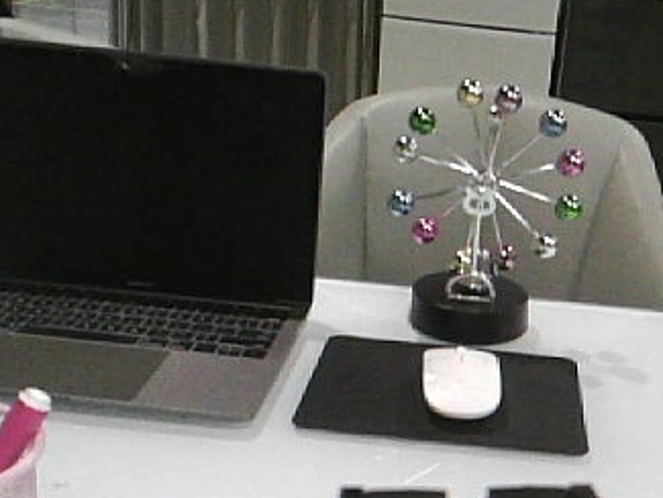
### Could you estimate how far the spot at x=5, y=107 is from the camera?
Approx. 0.902 m.

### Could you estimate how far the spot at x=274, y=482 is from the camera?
Approx. 0.634 m.

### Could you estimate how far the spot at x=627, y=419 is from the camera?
Approx. 0.725 m.

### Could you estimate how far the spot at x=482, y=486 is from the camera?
Approx. 0.634 m.

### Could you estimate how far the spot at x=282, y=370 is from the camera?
Approx. 0.783 m.

